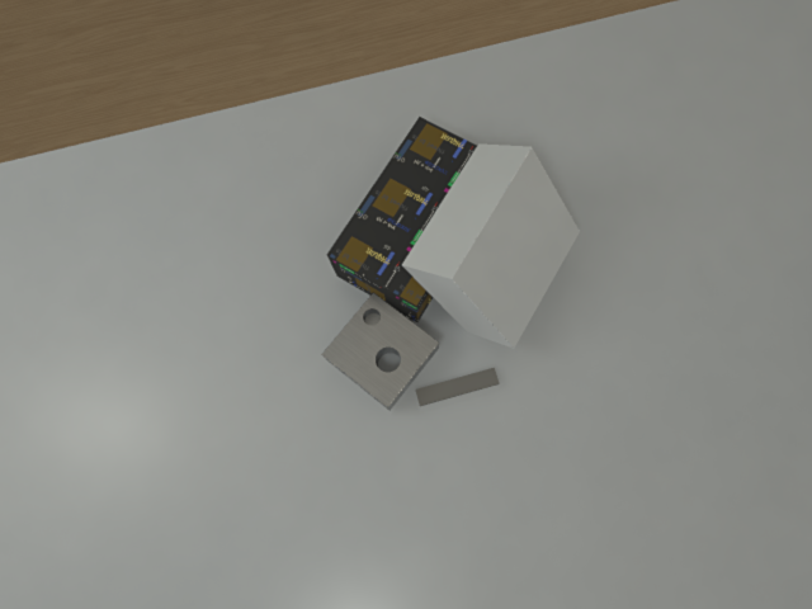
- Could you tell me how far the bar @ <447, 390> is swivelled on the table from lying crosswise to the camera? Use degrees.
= 15
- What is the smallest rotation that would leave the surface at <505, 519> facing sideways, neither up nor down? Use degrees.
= 90
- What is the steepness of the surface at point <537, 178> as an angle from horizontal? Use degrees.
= 54
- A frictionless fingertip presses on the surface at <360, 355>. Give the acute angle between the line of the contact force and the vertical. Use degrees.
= 0
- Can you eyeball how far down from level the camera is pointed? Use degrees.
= 74
